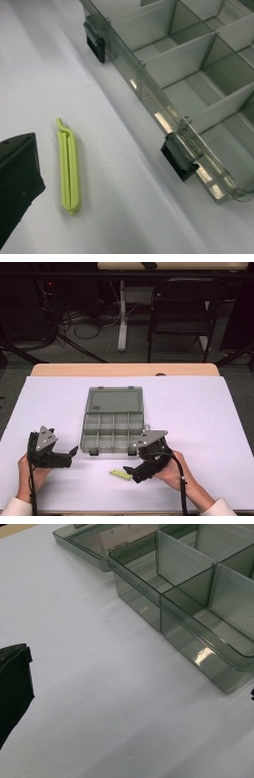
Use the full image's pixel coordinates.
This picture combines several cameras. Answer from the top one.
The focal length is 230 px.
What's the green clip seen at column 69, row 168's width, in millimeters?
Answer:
12mm
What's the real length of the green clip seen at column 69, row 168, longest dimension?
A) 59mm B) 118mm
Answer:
A
